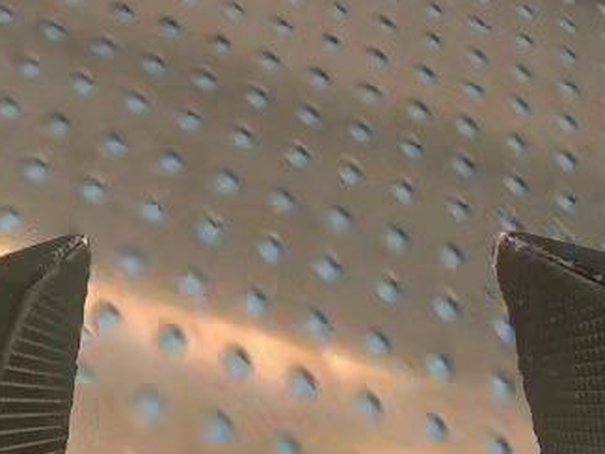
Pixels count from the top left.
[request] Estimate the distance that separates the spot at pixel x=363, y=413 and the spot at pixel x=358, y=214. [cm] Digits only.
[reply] 5.7
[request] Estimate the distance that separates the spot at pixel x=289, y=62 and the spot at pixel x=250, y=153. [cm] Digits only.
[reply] 4.2
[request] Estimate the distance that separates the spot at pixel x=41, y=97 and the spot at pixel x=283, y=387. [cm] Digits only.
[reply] 10.4
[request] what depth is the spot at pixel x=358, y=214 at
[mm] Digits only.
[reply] 216
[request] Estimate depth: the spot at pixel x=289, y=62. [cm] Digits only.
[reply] 23.9
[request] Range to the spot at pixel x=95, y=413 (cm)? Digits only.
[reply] 16.5
